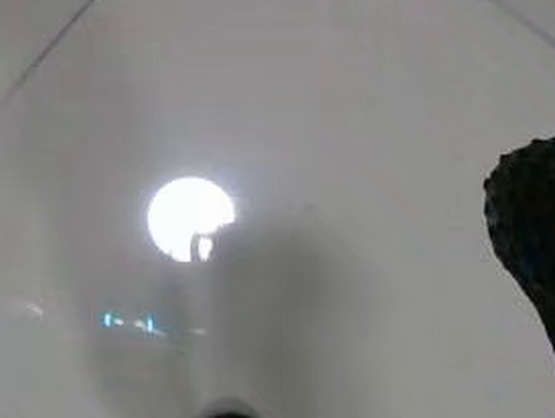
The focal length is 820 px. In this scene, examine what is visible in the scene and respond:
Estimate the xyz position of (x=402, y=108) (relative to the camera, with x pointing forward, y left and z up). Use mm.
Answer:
(650, -97, 80)

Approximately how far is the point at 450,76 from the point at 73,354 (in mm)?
362

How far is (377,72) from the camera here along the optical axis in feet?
2.13

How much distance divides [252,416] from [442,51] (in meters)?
0.32

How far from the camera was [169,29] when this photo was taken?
639 millimetres

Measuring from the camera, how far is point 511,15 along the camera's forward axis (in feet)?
2.17

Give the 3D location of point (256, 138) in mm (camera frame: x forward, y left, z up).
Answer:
(640, 18, 56)

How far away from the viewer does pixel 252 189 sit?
63.7cm

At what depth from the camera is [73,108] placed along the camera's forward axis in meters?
0.63

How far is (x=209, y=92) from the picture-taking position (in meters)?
0.64

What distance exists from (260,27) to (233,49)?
0.03 meters

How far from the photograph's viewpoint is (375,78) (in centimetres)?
65.0

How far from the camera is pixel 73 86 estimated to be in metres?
0.63

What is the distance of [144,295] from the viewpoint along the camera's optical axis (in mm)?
625

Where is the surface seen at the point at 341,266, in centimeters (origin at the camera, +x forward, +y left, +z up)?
(64.0, -4.6, -4.2)

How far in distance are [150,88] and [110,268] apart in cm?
14.4
